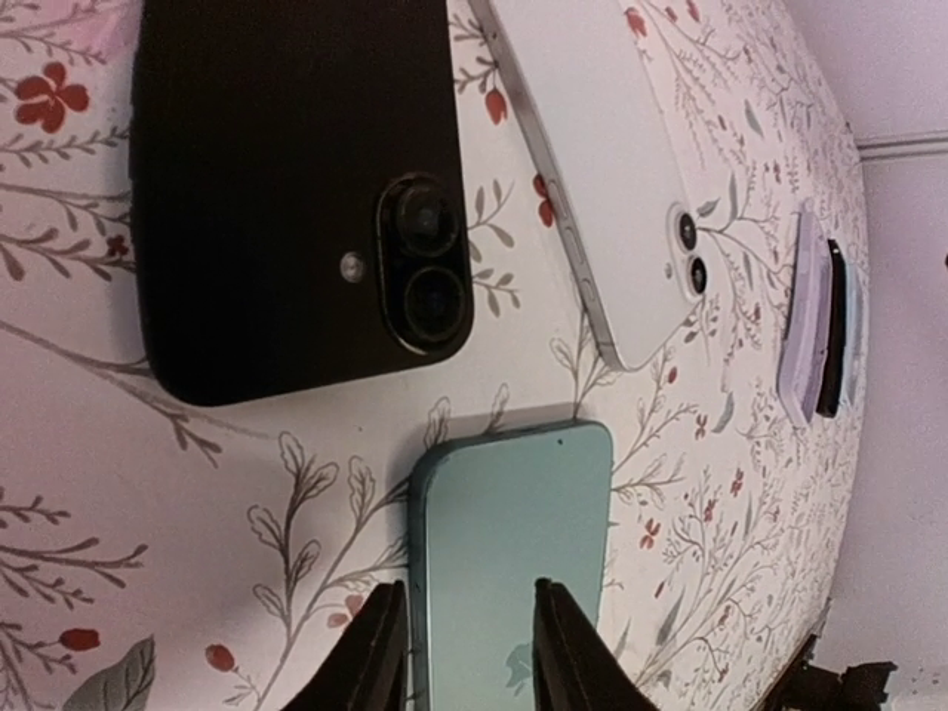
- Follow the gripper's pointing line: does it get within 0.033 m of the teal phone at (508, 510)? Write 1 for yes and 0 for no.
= 1
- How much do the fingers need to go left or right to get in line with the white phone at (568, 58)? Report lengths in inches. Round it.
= 1 to the right
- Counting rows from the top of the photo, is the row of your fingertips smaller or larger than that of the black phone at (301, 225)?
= larger
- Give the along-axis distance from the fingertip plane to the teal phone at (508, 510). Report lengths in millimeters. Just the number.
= 38
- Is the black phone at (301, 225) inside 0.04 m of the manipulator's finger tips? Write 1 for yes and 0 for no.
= 0
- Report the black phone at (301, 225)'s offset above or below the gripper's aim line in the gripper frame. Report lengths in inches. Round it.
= 3 up
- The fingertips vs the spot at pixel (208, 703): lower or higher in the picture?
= higher
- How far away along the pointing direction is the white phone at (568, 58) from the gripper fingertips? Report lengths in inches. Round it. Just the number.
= 4
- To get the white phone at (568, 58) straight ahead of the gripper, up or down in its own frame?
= up
